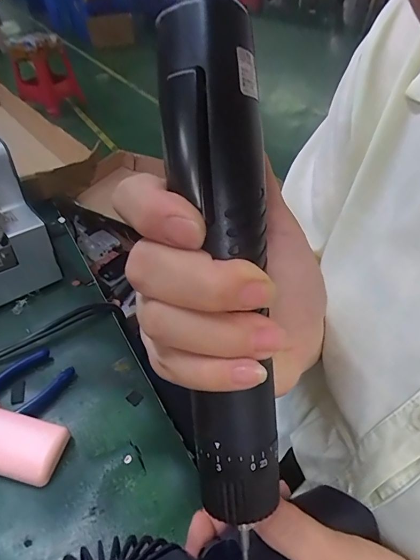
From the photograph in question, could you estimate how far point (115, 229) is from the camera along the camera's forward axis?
0.97 m

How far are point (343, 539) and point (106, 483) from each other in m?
0.17

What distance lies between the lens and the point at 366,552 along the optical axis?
0.18 meters

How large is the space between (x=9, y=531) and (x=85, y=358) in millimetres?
152

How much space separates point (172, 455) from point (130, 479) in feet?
0.12

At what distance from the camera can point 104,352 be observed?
386mm

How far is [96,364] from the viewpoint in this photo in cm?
37.7

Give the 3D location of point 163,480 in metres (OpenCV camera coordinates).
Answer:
(-0.035, 0.149, 0.294)

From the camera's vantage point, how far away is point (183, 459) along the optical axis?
0.31m

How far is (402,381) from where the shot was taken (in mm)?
213

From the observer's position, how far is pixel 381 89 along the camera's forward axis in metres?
0.24

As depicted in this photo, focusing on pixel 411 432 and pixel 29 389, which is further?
pixel 29 389

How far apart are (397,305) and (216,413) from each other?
0.404 ft

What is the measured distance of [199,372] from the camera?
142 mm

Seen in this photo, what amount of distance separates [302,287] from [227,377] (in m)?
0.06

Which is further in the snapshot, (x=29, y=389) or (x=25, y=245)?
(x=25, y=245)

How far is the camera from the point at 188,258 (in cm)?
13.9

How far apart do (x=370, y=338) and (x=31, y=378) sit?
0.29 m

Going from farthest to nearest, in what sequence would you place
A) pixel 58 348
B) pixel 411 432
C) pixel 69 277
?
pixel 69 277 → pixel 58 348 → pixel 411 432

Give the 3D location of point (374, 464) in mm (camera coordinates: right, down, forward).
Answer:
(91, 102, 219)

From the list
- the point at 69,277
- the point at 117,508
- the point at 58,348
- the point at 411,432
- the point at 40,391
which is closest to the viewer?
the point at 411,432

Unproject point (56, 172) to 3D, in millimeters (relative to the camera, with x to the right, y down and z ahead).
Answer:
(-219, -154, 576)

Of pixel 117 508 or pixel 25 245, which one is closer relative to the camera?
pixel 117 508
